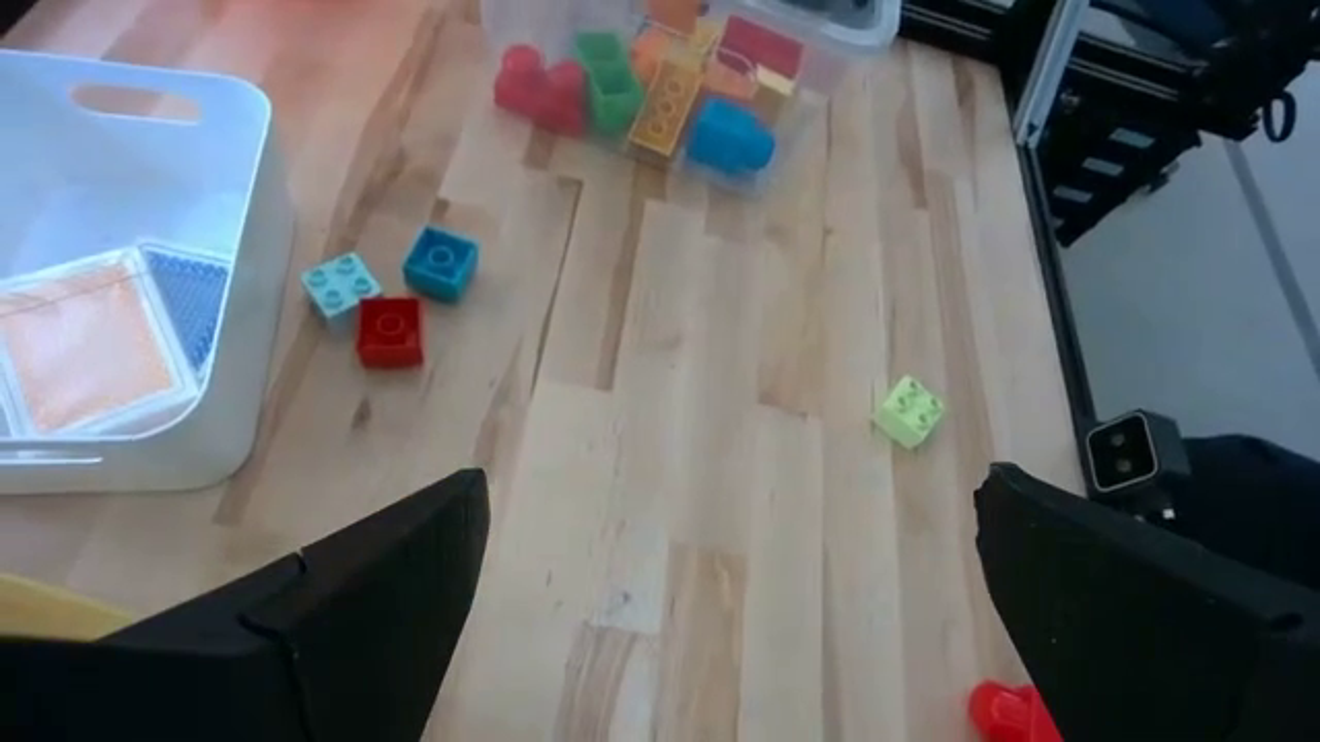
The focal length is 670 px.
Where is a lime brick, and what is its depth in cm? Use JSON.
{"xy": [910, 411], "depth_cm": 40.9}
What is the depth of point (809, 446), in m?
0.403
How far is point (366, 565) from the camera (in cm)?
7.2
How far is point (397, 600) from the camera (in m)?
0.078
